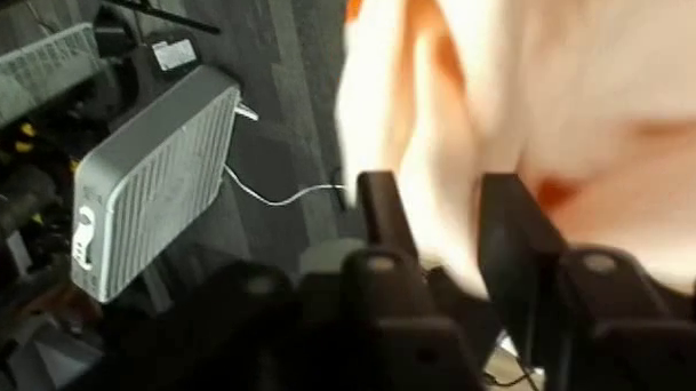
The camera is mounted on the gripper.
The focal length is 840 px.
more remote of point (x=256, y=33) and point (x=38, y=354): Point (x=38, y=354)
larger camera distance point (x=271, y=199) or point (x=112, y=199): Point (x=271, y=199)
depth reading for point (x=21, y=100): 7.9 ft
less depth (point (x=170, y=148) vs point (x=138, y=71)): Point (x=170, y=148)
point (x=21, y=100) ↔ point (x=112, y=199) distance: 2.3 ft
true distance point (x=256, y=33) to point (x=138, y=71): 1.7 ft
point-to-point distance point (x=271, y=199)–point (x=38, y=354): 3.1 ft
